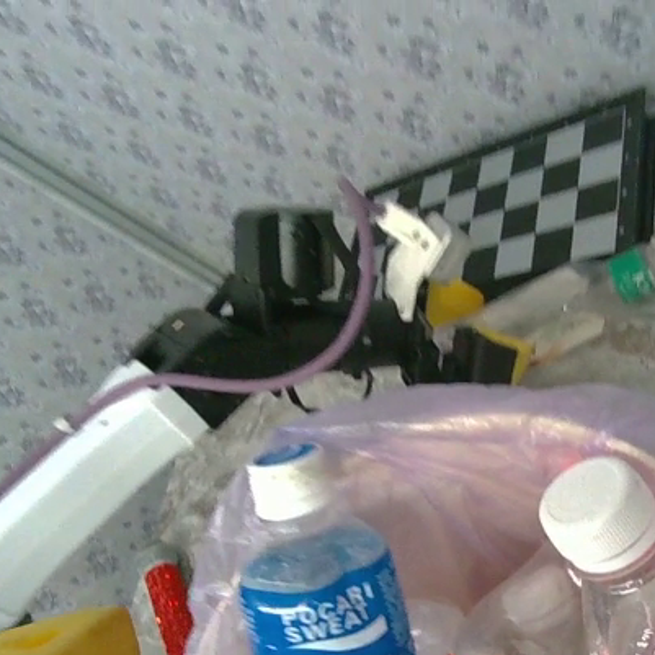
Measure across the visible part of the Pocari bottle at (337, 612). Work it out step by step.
True size ≈ 5.8 cm
Edges: (251, 632), (402, 597)
Apparent size = sqrt((402 - 251)^2 + (632 - 597)^2) = 155 px
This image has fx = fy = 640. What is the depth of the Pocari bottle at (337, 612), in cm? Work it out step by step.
Depth = focal length * true size / apparent size = 640 * 5.8 / 155 = 23.9 cm
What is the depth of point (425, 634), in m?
0.279
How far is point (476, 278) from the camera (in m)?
0.630
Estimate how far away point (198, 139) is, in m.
0.775
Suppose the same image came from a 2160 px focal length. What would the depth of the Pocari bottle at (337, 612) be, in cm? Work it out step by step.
Depth = focal length * true size / apparent size = 2160 * 5.8 / 155 = 80.8 cm
